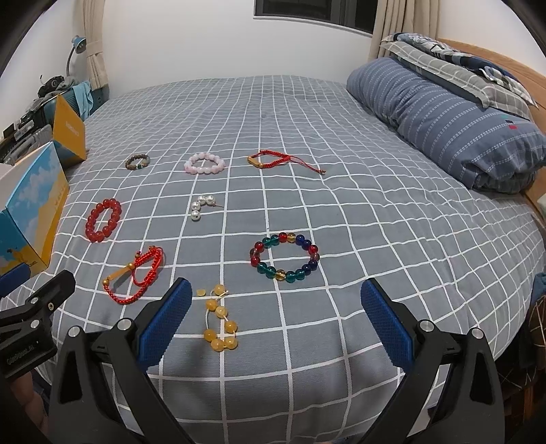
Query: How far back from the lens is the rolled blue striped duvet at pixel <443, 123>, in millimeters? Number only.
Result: 357
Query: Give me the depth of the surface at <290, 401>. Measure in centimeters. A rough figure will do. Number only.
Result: 11
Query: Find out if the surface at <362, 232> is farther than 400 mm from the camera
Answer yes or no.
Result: no
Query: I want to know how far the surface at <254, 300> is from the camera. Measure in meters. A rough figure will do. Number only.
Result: 0.17
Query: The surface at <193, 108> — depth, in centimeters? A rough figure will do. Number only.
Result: 66
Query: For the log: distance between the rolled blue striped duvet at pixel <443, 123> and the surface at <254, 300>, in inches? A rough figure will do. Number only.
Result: 22
